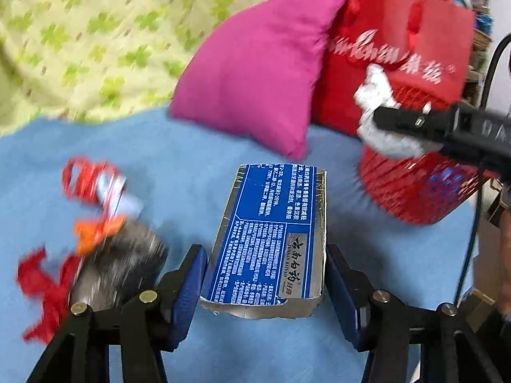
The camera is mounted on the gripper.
If the black bag at pixel (119, 272) were pushed to the right in the image, would it end up nearer the photo's centre?
[1] no
[2] yes
2
Suppose you stand behind the camera facing the same way. Which shoulder, right or left, is the black bag at pixel (119, 272) farther from?
[1] left
[2] right
2
